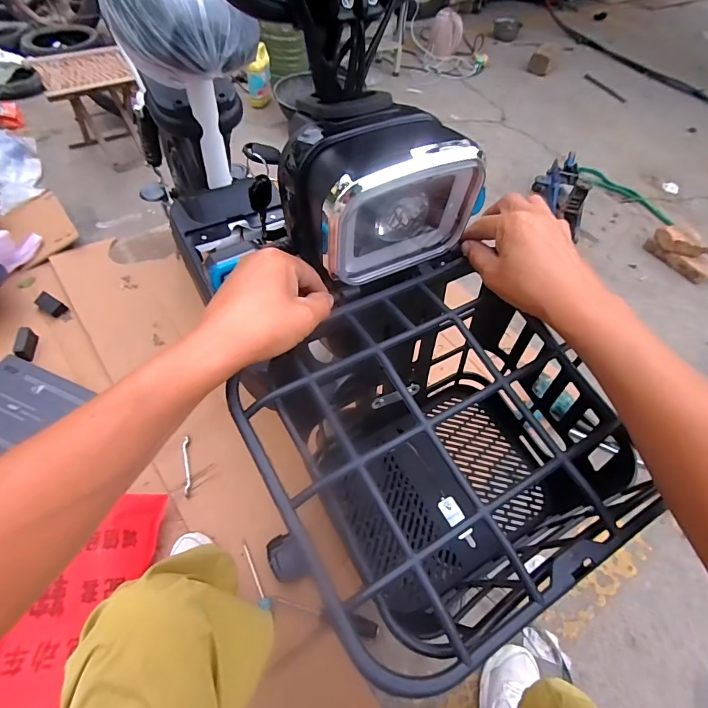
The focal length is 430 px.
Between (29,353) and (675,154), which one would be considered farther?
(675,154)

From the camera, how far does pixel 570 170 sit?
1600 millimetres

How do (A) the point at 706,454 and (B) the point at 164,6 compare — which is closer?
(A) the point at 706,454

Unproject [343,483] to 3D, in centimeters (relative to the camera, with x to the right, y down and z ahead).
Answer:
(-1.7, 20.2, 66.9)

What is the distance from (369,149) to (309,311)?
0.154 metres

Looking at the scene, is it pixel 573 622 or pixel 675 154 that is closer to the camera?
pixel 573 622

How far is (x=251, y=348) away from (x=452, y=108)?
7.520 feet

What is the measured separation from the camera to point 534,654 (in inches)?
31.62

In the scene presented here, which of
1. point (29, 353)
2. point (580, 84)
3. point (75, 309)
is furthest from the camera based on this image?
point (580, 84)

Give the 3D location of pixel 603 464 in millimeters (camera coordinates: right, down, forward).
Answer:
(259, 115, 447)

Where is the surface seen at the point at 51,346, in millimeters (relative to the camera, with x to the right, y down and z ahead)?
(-822, -21, 1171)

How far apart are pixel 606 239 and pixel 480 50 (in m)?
1.433

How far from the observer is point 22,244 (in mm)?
1256

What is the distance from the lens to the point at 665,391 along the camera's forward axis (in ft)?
0.853

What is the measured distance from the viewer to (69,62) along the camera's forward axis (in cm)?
143.5

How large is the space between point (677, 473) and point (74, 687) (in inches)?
19.30

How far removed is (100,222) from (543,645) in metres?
1.656

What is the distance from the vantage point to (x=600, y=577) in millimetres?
899

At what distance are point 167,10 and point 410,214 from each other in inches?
20.57

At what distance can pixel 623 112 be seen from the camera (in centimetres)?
208.6

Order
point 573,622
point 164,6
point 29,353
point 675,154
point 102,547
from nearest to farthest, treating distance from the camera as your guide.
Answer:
1. point 164,6
2. point 102,547
3. point 573,622
4. point 29,353
5. point 675,154

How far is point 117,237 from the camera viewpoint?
137.3cm

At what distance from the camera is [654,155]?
6.247 feet
